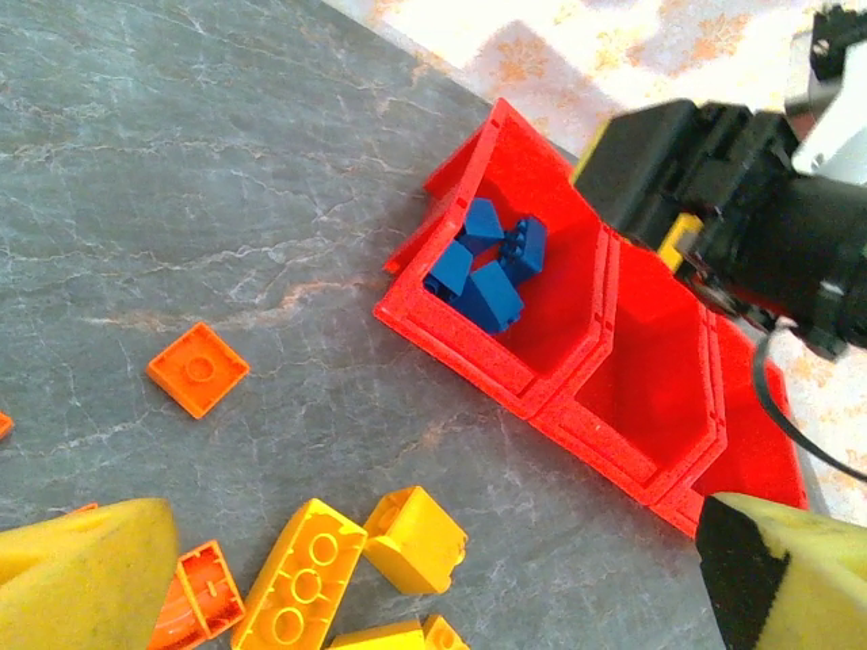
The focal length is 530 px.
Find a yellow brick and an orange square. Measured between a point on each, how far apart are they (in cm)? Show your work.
Yellow brick: at (416, 545), depth: about 24.6 cm
Orange square: at (197, 369), depth: about 24.0 cm
Difference in the image plane: about 12.9 cm
Depth difference = 24.6 - 24.0 = 0.6 cm
Straight-line distance = sqrt(difference in the image plane^2 + depth difference^2) = sqrt(12.9^2 + 0.6^2) = 12.9 cm
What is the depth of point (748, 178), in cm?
20.6
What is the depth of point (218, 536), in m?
0.227
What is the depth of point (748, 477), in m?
0.441
